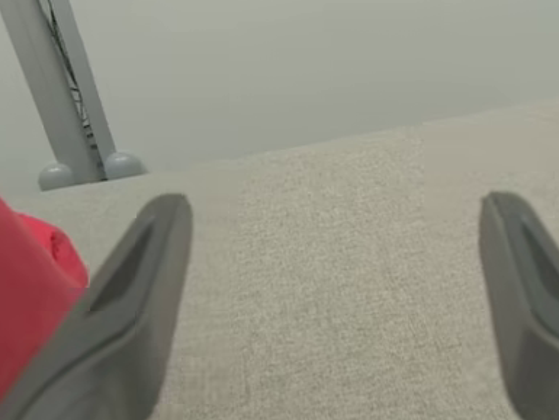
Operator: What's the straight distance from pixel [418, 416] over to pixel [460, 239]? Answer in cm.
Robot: 10.5
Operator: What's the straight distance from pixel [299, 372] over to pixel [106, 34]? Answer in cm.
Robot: 53.1
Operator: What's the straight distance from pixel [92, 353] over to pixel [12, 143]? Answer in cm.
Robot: 73.7
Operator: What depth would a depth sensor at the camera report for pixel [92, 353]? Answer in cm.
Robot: 8.1
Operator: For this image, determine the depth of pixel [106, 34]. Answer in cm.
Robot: 71.1
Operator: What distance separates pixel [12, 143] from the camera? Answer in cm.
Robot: 76.6
